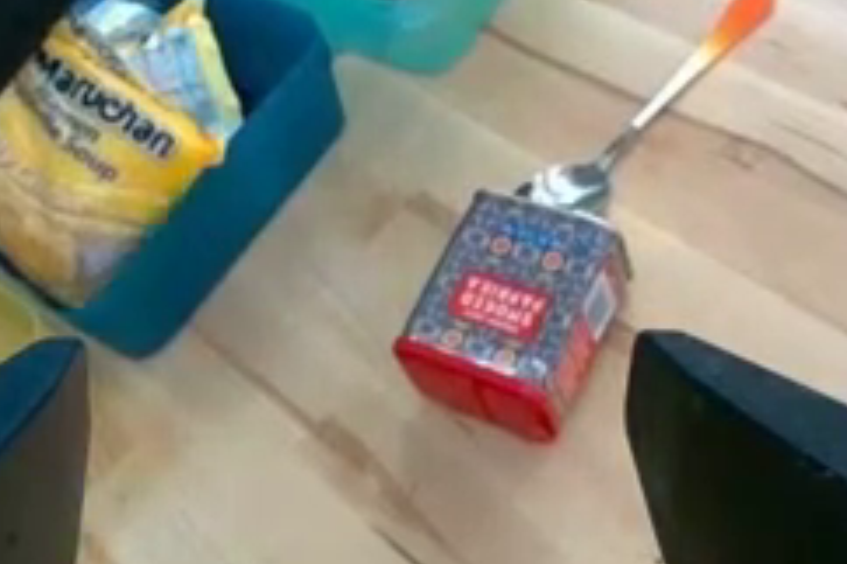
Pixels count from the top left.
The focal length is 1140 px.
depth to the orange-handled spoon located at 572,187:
503 mm
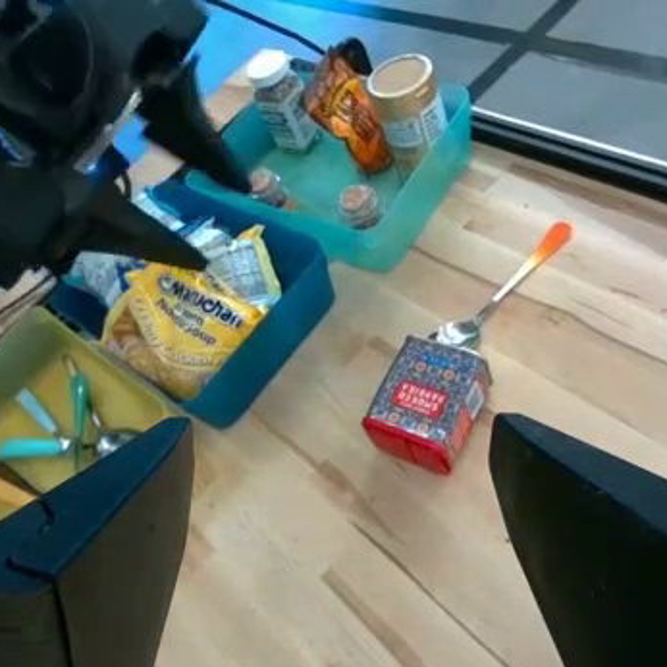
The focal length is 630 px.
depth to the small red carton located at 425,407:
442 mm
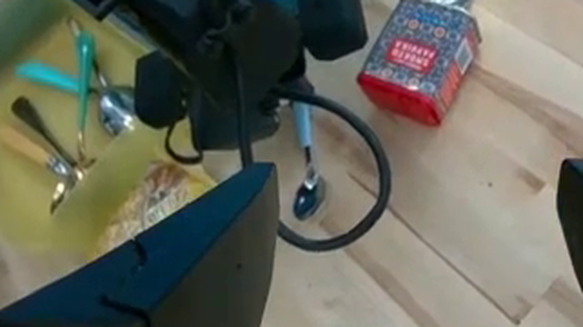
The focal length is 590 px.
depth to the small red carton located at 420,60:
437 mm
